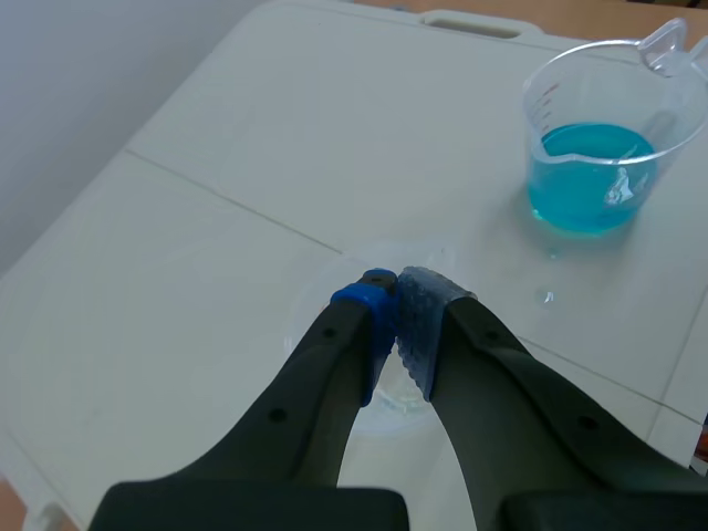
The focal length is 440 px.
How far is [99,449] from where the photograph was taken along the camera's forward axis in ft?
1.05

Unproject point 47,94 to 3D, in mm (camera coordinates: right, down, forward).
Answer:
(-374, -217, 518)

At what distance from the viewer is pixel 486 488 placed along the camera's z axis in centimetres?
7.3

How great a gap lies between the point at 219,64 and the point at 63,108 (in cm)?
21.1

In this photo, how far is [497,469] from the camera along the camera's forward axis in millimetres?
70

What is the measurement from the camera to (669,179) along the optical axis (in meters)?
0.30

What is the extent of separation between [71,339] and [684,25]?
50.3 centimetres

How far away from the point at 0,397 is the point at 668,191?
1.799 feet

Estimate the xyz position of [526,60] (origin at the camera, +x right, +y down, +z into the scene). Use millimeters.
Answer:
(150, -191, 384)

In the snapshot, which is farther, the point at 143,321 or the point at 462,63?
the point at 462,63

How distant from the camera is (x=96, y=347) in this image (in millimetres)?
366

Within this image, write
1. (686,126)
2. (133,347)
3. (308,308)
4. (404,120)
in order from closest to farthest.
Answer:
1. (686,126)
2. (308,308)
3. (133,347)
4. (404,120)

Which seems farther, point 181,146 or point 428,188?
point 181,146

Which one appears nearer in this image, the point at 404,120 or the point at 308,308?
the point at 308,308

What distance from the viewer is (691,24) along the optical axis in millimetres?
644

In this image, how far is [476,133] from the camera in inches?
14.23

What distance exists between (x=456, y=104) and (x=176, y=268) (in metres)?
0.29

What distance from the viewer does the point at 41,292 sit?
16.33 inches

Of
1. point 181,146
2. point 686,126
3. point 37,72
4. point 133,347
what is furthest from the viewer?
point 37,72

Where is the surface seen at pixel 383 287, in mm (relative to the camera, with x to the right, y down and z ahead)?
(6, 3, 103)

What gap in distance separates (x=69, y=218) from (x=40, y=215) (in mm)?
157

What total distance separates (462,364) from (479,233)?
9.85 inches

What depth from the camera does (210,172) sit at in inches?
16.81
